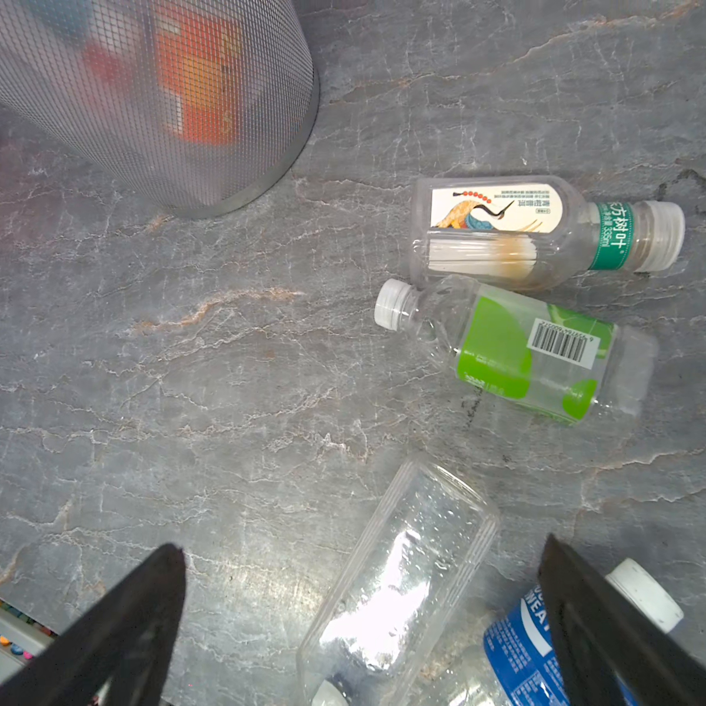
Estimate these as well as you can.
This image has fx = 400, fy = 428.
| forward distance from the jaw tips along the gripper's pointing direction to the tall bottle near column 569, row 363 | 12.4 cm |
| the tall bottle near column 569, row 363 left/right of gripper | right |
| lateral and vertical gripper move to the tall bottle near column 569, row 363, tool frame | right: 11.5 cm, then down: 2.0 cm |
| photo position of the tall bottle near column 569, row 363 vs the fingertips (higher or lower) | higher |
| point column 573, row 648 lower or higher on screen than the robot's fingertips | lower |
